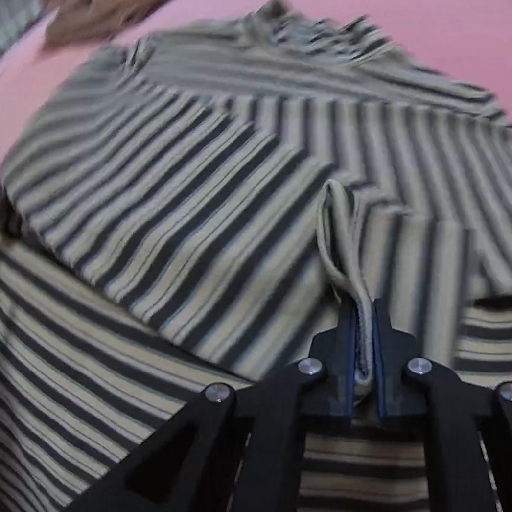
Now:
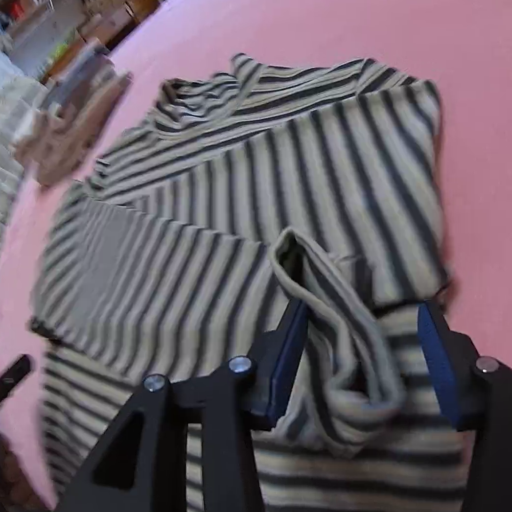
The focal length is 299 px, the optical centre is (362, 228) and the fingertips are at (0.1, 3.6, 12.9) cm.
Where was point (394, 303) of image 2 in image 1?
out of view
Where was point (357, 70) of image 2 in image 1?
[481, 96]
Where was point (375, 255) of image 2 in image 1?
[492, 252]
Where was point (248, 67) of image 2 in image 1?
[376, 35]
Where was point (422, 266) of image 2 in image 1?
out of view
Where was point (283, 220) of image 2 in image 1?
[400, 191]
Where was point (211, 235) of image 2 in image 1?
[316, 167]
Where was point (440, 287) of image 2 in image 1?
out of view
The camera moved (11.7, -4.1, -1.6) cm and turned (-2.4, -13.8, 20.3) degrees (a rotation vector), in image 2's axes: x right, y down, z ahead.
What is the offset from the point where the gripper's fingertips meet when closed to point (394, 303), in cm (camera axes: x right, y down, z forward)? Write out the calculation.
Match in image 1: out of view, so can't triangulate
Estimated depth ~ 13.9 cm
Right of the camera = (x - centre x) * depth / focal length = (394 - 362) * 13.9 / 299 = 1.5 cm
Down from the camera = (y - centre y) * depth / focal length = (303 - 228) * 13.9 / 299 = 3.5 cm
From the fingertips = (right, down, depth) - fingertips = (1.5, 3.5, 13.9) - (0.1, 3.6, 12.9) = (1.4, -0.1, 1.0) cm
Between the fingers? maybe
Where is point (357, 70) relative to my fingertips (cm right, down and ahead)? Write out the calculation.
Match in image 1: (481, 96)
Lens distortion: too large to triangulate
Estimated depth ~ 23.3 cm
Right of the camera ~ -0.5 cm
Down from the camera ~ -13.7 cm
From the fingertips = (right, down, depth) - fingertips = (-0.5, -13.7, 23.3) - (0.1, 3.6, 12.9) = (-0.6, -17.3, 10.4) cm
Between the fingers? no
